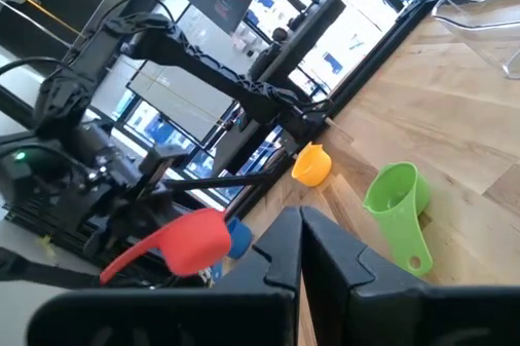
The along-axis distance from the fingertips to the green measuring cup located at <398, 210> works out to 19 cm.
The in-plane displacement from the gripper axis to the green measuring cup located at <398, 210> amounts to 11 cm right and 10 cm down.
